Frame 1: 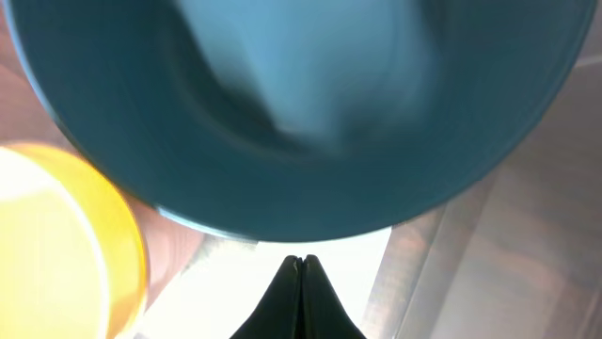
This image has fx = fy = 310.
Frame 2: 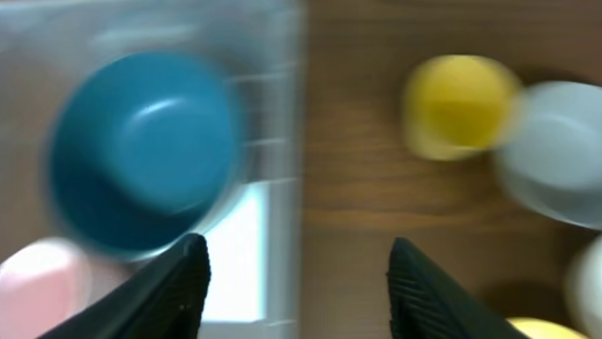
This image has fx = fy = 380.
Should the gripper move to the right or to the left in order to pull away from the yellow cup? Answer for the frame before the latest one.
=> Right
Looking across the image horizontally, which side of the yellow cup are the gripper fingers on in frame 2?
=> Left
